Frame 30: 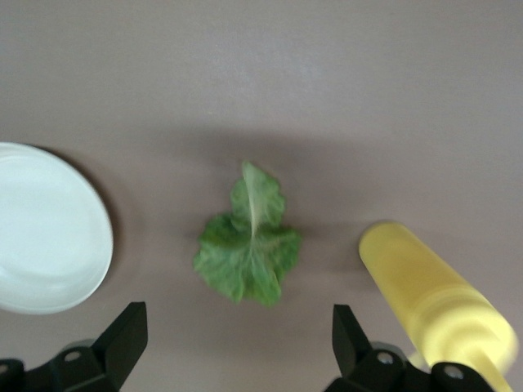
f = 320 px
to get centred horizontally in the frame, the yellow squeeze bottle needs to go left.
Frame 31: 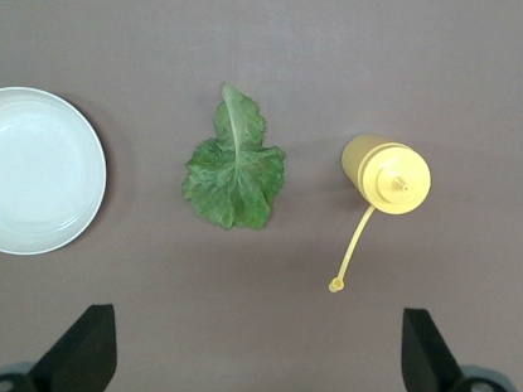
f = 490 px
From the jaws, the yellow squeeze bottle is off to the right as seen in the photo.
